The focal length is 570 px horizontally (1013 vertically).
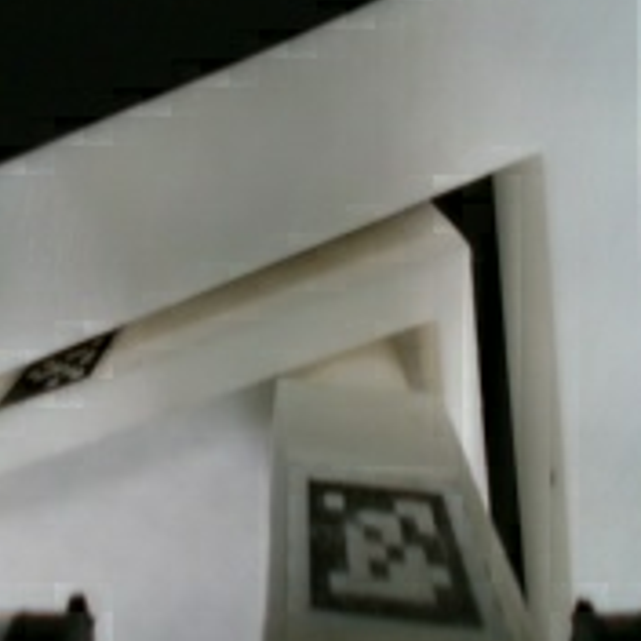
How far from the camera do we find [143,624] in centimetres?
13.6

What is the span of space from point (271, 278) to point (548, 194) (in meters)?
0.048

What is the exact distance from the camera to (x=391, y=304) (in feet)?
0.327

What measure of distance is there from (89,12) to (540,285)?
3.70 inches

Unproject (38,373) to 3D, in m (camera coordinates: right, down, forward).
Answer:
(-0.053, 0.006, 0.106)

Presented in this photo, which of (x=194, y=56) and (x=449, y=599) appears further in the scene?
(x=194, y=56)

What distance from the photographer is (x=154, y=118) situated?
95 mm

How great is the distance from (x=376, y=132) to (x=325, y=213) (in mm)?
11

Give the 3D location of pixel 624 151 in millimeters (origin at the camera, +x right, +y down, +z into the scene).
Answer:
(51, -16, 100)

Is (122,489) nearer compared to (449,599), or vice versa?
(449,599)

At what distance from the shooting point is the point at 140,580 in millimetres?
134

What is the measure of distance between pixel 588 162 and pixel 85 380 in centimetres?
8.9

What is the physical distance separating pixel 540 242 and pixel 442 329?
0.067 feet

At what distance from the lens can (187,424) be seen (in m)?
0.129

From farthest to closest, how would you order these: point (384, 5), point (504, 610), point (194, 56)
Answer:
1. point (194, 56)
2. point (384, 5)
3. point (504, 610)

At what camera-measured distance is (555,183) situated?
3.93 inches

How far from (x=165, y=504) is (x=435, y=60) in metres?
0.081

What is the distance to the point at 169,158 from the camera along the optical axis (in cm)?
9.6

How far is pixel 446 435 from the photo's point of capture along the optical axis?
0.296ft

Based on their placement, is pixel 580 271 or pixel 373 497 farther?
pixel 580 271

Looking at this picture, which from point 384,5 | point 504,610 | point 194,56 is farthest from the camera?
point 194,56

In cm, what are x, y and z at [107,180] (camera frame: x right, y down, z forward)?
(-3.6, -1.3, 9.6)

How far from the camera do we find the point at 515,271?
0.120m
